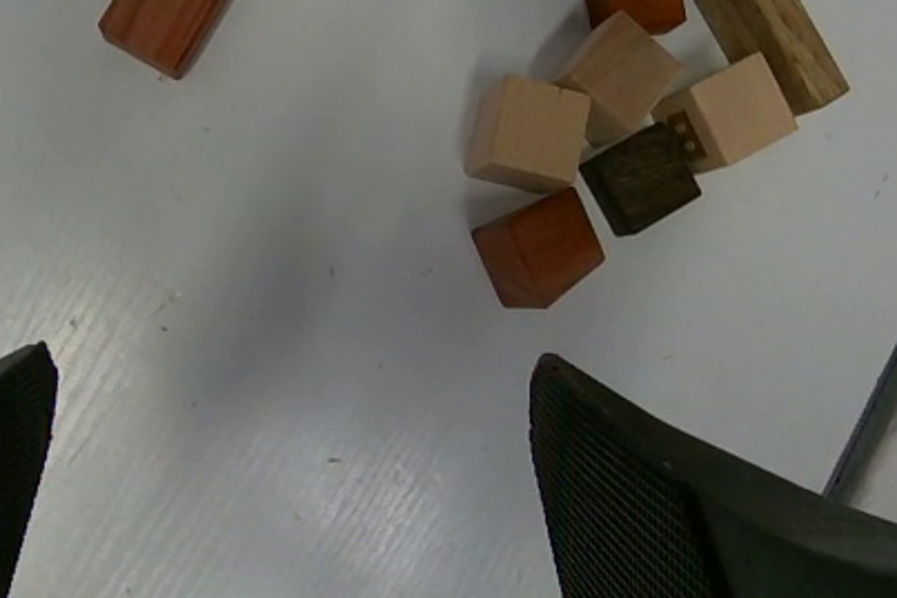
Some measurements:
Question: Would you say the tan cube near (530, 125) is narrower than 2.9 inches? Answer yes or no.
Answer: yes

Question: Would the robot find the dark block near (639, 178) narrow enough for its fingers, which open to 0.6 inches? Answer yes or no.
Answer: no

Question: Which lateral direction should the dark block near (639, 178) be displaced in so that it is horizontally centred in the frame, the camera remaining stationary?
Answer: left

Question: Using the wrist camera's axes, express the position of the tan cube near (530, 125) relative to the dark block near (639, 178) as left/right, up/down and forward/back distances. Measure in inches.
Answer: left by 1.7 / up by 0.6 / back by 0.7

